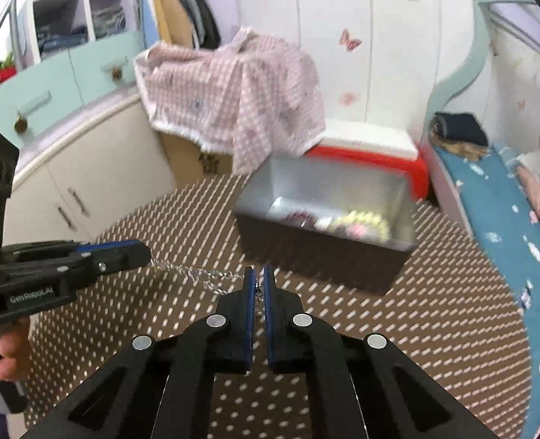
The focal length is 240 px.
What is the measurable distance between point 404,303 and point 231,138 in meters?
0.69

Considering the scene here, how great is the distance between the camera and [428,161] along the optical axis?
1.08 metres

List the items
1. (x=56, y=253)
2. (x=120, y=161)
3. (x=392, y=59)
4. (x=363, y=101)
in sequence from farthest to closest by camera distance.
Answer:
1. (x=363, y=101)
2. (x=392, y=59)
3. (x=120, y=161)
4. (x=56, y=253)

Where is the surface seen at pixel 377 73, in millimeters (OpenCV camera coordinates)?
(618, -816, 1043)

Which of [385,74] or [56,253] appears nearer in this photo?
[56,253]

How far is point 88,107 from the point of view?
60.4cm

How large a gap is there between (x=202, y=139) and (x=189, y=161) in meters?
0.22

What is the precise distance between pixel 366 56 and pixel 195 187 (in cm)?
126.2

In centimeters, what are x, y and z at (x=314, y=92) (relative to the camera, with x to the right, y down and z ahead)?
(23.4, -64.8, 107.1)

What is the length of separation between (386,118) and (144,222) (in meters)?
1.42

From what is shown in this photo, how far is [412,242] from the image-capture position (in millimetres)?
143

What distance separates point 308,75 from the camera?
98.6 cm

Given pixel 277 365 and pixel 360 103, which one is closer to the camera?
pixel 277 365

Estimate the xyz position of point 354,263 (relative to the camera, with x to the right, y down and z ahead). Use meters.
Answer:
(0.065, 0.034, 0.172)

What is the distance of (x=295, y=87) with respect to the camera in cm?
89.0

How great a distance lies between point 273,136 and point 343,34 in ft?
2.70

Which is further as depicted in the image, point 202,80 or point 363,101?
point 363,101

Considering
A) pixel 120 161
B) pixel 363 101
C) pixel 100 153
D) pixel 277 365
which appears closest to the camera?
pixel 277 365

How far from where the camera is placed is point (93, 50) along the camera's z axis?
51.0cm

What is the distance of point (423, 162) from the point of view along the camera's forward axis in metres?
1.03

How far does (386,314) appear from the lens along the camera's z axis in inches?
6.84

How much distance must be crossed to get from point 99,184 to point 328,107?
4.152 feet

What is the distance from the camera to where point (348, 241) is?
0.519ft
